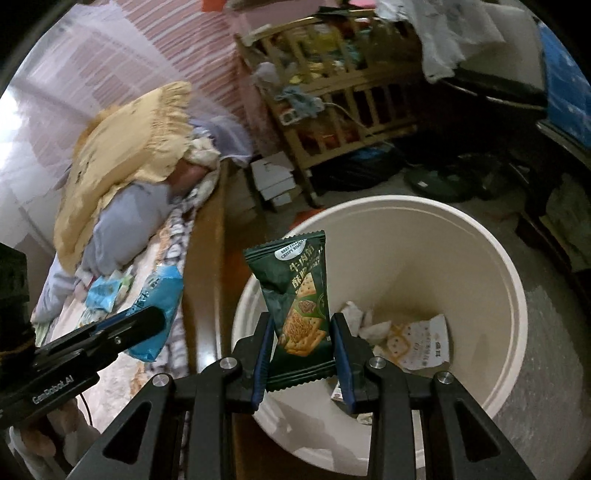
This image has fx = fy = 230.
Compare the depth of pixel (x=180, y=233) and pixel (x=146, y=302); which is closer to the camera?
Pixel (x=146, y=302).

How far from the camera would you say pixel (x=142, y=364) is, in cm?
Roughly 20.1 cm.

How far is pixel (x=266, y=324) from me, looking through this camera, in cm?
Roughly 10.9 cm.

what's the real distance pixel (x=146, y=302) to pixel (x=266, y=324)
Measure in cm.
Roughly 9.1 cm.

dist pixel (x=180, y=233) to pixel (x=180, y=327), in cm?
Roughly 20.7 cm.

Estimate how far pixel (x=376, y=115) lies from pixel (x=246, y=78) in the physical scene. Measure in cm.
Roughly 82.8 cm.

From the camera's point of view, which is nearer: pixel (x=180, y=327) or pixel (x=246, y=78)?
Pixel (x=180, y=327).

Camera distance of pixel (x=376, y=115), in cm?
Roughly 78.3 cm.

